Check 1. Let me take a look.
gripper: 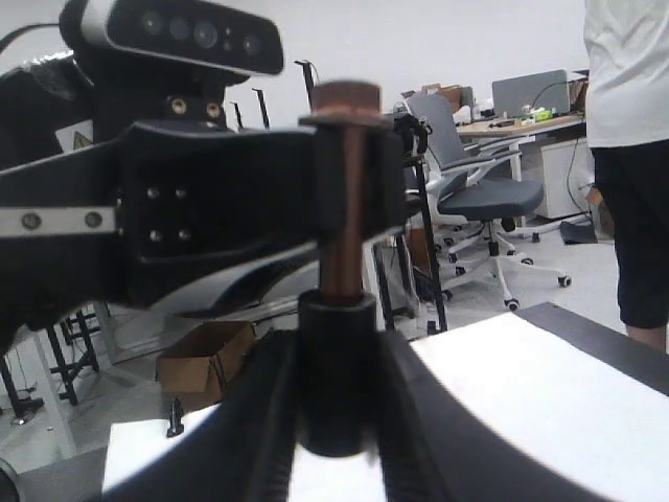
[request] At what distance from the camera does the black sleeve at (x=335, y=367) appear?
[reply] roughly 106 millimeters
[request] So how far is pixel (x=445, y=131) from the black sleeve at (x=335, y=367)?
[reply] roughly 2680 millimeters
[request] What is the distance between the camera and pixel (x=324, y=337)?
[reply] roughly 106 millimeters
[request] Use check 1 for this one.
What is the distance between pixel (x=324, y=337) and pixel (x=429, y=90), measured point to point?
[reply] roughly 4916 millimeters
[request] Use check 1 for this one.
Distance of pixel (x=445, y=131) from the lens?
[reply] roughly 2670 millimeters
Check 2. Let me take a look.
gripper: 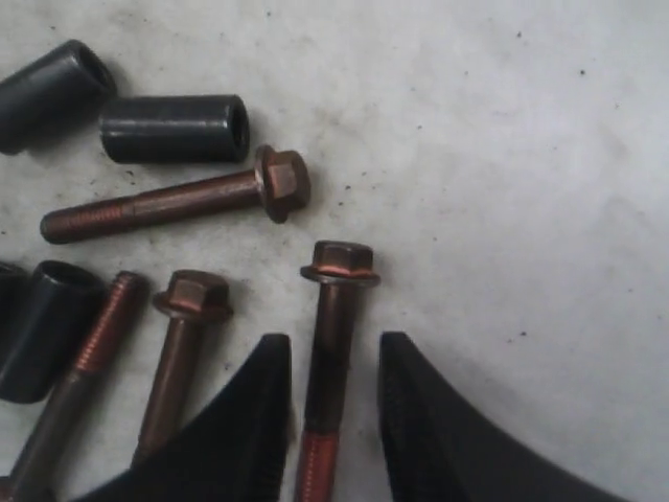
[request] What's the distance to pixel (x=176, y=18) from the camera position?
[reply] roughly 144 millimeters
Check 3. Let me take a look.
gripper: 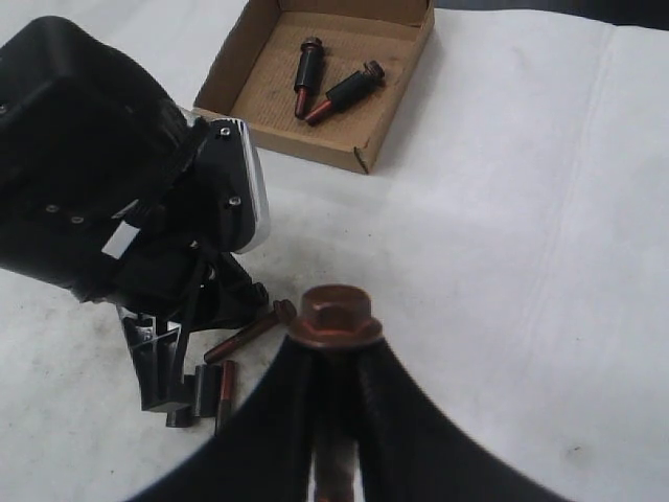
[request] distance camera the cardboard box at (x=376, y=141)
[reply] roughly 386 millimeters
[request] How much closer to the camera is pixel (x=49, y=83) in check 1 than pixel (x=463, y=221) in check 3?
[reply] 155 millimeters
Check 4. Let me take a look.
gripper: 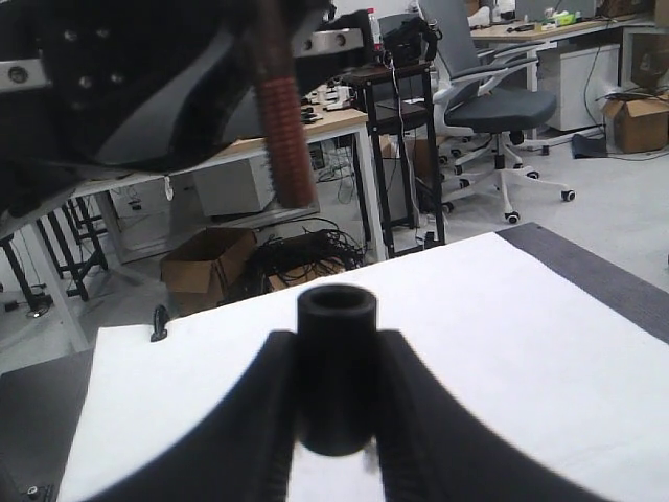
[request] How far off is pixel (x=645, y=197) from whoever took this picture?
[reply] roughly 2462 millimeters
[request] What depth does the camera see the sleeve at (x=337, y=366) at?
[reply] roughly 105 millimeters
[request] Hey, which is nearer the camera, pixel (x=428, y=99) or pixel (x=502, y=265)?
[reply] pixel (x=502, y=265)
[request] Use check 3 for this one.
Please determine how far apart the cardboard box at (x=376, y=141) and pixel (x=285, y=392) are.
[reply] roughly 314 millimeters
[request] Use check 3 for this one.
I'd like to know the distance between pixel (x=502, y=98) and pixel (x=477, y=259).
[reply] roughly 130 millimeters
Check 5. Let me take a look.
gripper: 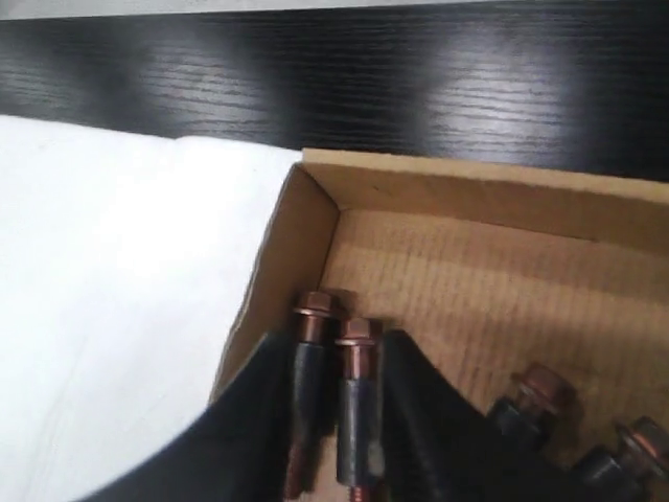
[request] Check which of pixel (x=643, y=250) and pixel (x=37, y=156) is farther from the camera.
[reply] pixel (x=37, y=156)
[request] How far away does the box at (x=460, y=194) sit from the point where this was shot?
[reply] roughly 170 millimeters
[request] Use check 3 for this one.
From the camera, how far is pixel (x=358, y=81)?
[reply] roughly 411 millimeters
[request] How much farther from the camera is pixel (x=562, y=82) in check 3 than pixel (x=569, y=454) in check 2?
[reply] 253 millimeters
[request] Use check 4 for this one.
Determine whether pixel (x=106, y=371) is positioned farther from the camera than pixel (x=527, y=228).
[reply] no
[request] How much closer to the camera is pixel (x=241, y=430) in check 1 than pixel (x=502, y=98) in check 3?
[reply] 313 millimeters
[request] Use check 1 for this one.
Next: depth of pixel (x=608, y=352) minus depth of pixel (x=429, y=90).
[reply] roughly -4122 millimeters
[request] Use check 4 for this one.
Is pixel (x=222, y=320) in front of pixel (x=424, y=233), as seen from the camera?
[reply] yes
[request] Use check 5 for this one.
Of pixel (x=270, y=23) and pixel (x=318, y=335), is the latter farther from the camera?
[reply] no
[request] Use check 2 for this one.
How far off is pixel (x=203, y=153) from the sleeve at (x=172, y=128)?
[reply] roughly 9 millimeters
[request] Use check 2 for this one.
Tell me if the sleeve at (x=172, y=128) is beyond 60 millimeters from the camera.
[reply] yes
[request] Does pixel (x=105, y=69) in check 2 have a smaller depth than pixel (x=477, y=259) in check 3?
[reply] yes
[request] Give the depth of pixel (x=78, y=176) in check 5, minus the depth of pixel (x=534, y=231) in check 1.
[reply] -3102 millimeters
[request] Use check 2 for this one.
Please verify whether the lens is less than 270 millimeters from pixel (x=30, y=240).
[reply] yes
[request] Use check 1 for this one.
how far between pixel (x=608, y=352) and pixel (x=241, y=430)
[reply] roughly 682 millimeters
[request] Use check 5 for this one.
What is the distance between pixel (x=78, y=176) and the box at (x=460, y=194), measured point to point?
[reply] roughly 227 millimeters
